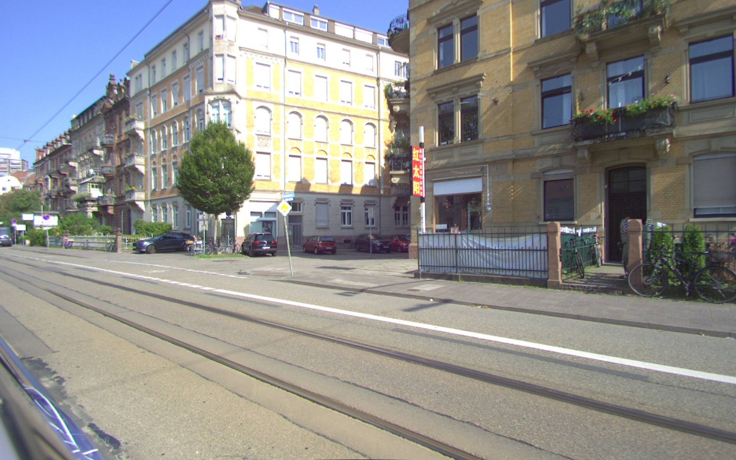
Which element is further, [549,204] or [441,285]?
[549,204]

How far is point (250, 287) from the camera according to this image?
11.3 metres

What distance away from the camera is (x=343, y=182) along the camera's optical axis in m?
36.9

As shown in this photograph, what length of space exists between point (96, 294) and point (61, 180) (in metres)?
72.7

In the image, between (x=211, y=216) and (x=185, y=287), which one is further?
(x=211, y=216)

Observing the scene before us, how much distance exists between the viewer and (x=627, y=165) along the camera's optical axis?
14458mm

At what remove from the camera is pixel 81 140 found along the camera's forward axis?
2284 inches

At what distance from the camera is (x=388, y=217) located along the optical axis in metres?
38.8

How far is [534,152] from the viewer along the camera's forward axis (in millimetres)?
15514

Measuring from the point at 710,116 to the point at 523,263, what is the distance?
8346 millimetres

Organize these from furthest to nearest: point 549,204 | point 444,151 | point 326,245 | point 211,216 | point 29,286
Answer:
point 326,245, point 211,216, point 444,151, point 549,204, point 29,286

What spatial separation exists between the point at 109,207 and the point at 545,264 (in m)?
51.8

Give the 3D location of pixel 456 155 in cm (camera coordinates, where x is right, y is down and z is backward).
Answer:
(432, -329, -1758)

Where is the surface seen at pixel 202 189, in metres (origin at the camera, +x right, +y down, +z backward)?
(-10.40, -2.43, -24.81)

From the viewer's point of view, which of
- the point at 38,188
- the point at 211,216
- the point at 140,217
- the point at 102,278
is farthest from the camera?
the point at 38,188

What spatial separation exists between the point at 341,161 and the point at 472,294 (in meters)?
28.9

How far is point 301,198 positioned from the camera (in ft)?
114

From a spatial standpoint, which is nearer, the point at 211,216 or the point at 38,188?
the point at 211,216

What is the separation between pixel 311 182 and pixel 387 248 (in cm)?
976

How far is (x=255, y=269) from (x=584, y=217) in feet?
47.5

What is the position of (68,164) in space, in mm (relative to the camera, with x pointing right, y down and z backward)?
(-44499, -9484, -57998)

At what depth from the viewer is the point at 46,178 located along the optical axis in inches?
2858

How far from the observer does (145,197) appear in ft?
136
